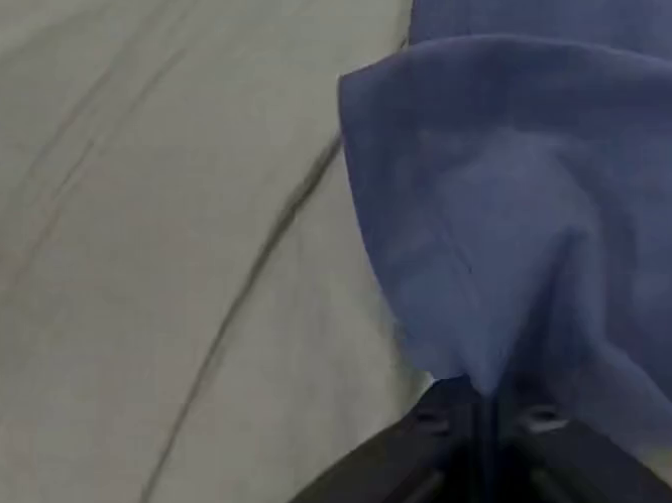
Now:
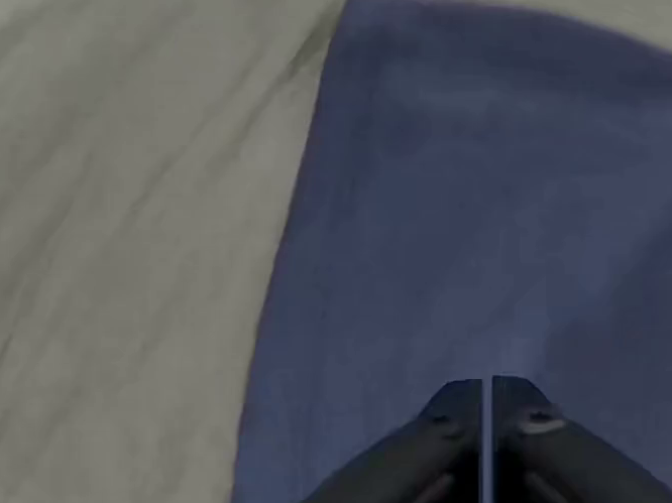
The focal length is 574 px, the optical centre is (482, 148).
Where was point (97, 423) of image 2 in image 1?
[280, 36]
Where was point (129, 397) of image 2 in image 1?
[309, 18]
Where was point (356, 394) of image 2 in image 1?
[489, 10]
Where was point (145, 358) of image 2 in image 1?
out of view
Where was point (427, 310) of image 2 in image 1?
out of view
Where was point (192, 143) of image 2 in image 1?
out of view
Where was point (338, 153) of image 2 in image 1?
out of view
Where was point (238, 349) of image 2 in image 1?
out of view
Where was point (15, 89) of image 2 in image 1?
out of view
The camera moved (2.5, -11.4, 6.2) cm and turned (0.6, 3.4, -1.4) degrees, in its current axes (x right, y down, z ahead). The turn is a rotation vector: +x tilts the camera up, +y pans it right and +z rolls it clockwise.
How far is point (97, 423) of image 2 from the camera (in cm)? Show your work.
In image 1: (280, 36)
Lens distortion: too large to triangulate
Estimated depth ≈ 12.3 cm
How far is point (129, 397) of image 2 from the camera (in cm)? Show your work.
In image 1: (309, 18)
Lens distortion: too large to triangulate
Estimated depth ≈ 12.9 cm
